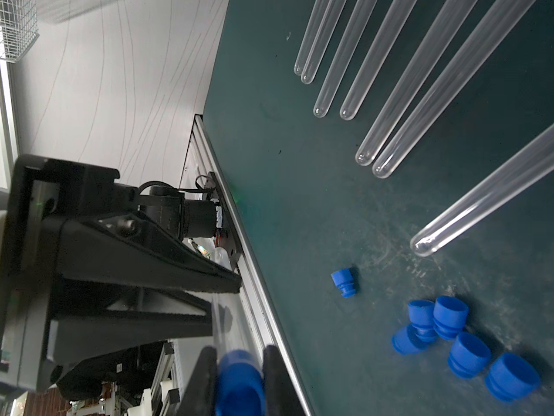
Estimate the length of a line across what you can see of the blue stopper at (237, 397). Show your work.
Real size: about 1.2 cm
Edges: (216, 397), (264, 397)
Apparent size = 264 - 216 = 48 px
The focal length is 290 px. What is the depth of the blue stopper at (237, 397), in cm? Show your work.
Depth = focal length * real size / apparent size = 290 * 1.2 / 48 = 7.2 cm
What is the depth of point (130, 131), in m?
0.690
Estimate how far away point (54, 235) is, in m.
0.119
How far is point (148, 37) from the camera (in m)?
0.590
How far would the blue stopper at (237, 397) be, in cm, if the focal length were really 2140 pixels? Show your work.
Depth = focal length * real size / apparent size = 2140 * 1.2 / 48 = 53.5 cm
